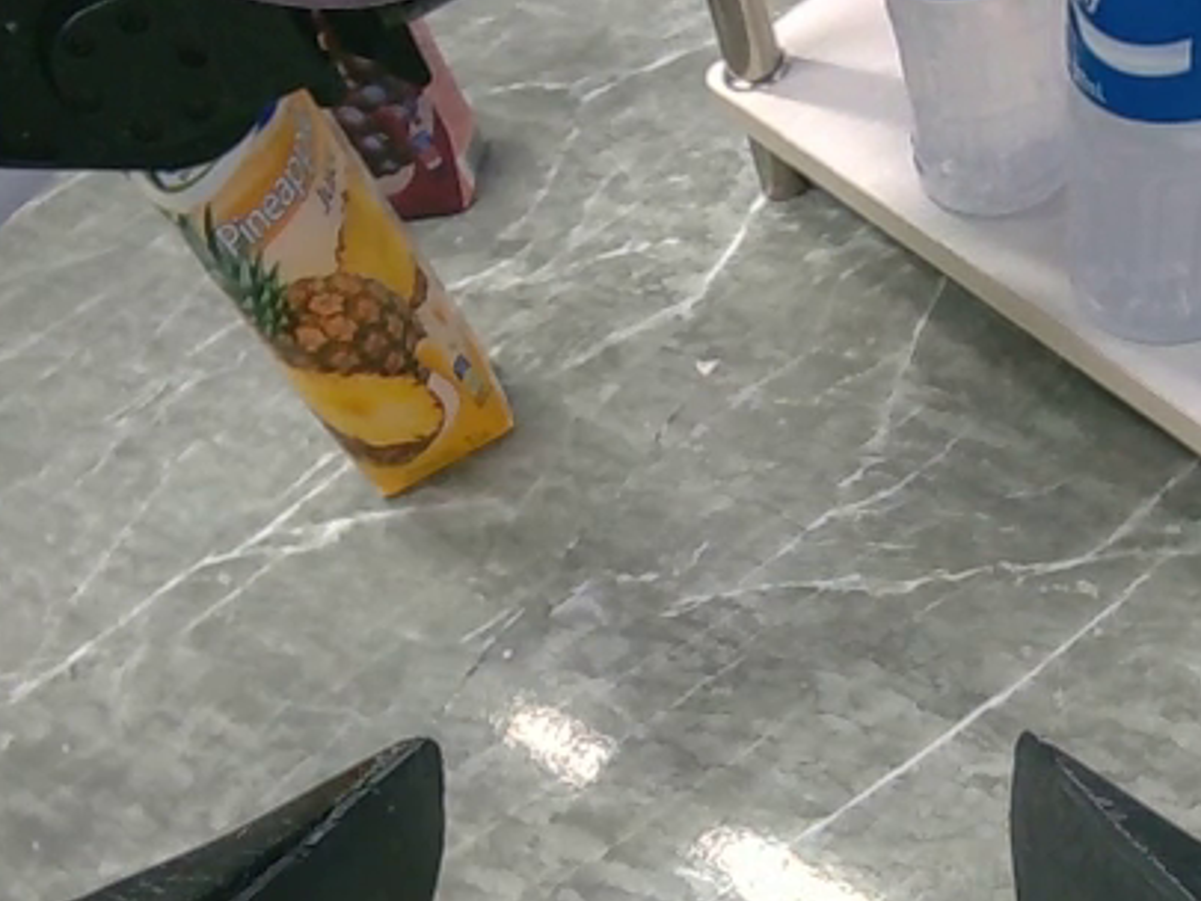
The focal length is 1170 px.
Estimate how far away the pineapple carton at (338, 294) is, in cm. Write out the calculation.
Real size ≈ 6.6 cm
Endpoints: (268, 345), (408, 245)
Size in pixels = √((408 − 268)² + (345 − 245)²) = 172 px
Depth = focal length × real size / size in pixels = 1170 × 6.6 / 172 = 44.9 cm
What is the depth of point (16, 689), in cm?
53.3
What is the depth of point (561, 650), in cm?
47.5
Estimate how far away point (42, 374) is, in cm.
64.2
